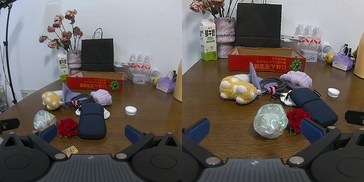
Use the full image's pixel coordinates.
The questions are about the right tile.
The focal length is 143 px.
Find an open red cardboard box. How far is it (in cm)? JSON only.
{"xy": [266, 63], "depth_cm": 58.2}
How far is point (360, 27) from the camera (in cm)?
86.2
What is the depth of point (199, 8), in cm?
59.1
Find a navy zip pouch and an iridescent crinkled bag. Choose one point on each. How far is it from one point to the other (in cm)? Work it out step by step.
Navy zip pouch: at (313, 107), depth ≈ 29.8 cm
Iridescent crinkled bag: at (270, 122), depth ≈ 23.0 cm
Offset in the image plane ≈ 10.6 cm
Depth offset = 29.8 − 23.0 = 6.8 cm
Total distance = √(offset in the image plane² + depth offset²) = √(10.6² + 6.8²) = 12.6 cm
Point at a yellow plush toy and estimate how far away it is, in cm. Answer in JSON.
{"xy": [237, 90], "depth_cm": 33.4}
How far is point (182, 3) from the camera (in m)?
0.751
